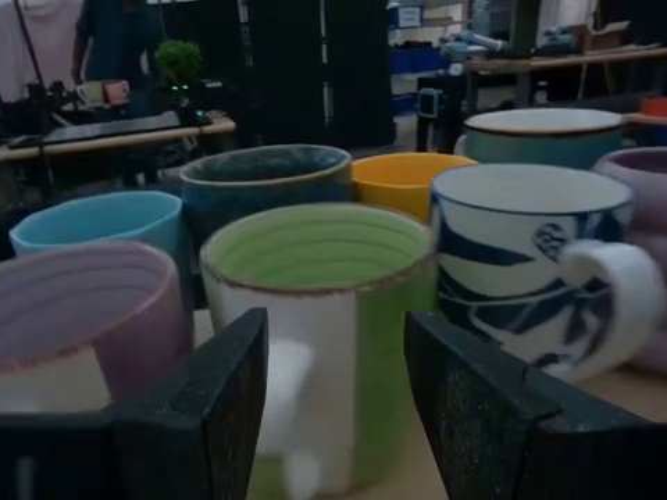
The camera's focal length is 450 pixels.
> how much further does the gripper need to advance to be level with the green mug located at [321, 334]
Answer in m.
0.029
